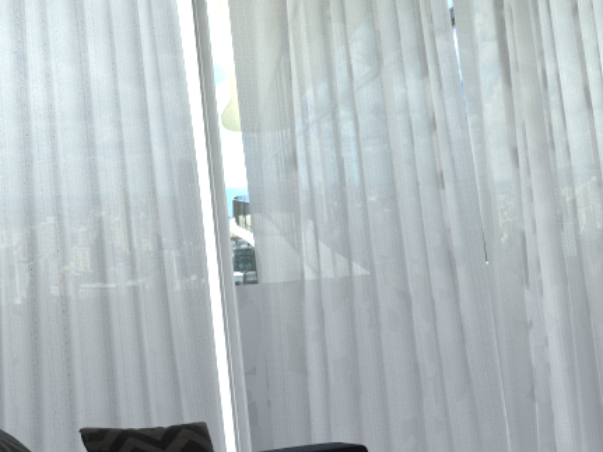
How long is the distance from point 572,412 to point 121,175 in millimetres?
2250

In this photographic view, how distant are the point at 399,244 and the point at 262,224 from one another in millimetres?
620

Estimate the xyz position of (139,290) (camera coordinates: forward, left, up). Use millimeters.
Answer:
(4494, 592, -235)

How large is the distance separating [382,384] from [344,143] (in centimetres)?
96

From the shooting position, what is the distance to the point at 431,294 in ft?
16.8

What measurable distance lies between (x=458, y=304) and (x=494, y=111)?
0.88 metres

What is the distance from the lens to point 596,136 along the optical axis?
5780mm

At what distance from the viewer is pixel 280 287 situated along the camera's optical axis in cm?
479

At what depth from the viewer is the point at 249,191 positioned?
4.73 m

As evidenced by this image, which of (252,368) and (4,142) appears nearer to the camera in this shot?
(4,142)

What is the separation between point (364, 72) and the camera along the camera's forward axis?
5.10m

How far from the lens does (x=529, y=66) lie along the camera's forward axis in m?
5.58

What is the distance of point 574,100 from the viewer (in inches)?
224

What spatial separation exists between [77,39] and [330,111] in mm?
1085

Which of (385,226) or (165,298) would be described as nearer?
(165,298)

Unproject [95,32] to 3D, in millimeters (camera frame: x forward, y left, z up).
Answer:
(4544, 767, 722)

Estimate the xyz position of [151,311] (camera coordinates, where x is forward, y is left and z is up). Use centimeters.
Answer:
(453, 55, -31)

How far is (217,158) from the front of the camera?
190 inches

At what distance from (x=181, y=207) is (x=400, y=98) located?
111 cm

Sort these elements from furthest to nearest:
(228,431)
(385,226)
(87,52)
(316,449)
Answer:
(385,226) → (228,431) → (87,52) → (316,449)

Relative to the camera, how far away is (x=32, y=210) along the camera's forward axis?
426 centimetres

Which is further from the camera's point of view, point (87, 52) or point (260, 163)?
point (260, 163)

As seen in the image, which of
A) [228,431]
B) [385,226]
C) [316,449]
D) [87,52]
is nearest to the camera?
[316,449]
